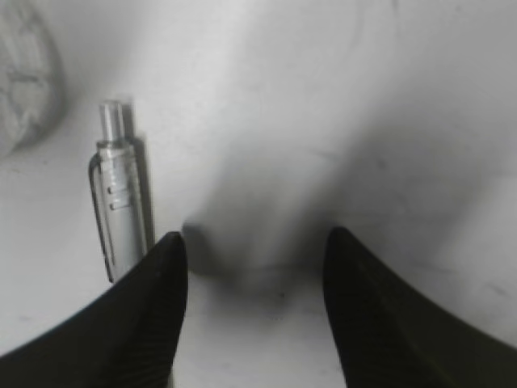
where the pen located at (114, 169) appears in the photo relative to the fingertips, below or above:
above
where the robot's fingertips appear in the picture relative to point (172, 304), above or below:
above
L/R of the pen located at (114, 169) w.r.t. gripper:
left
